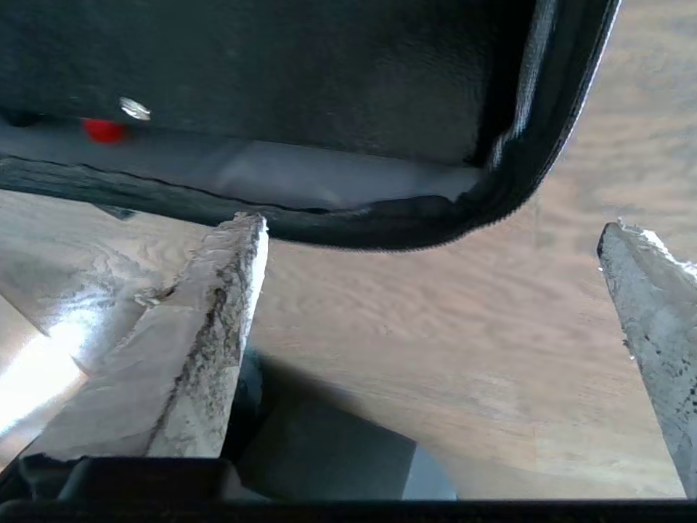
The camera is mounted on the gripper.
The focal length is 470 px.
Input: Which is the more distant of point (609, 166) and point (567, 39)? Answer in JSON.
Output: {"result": "point (609, 166)"}
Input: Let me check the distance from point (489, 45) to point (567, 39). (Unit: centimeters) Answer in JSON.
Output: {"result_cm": 3.2}
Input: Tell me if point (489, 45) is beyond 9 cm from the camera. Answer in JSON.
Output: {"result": true}
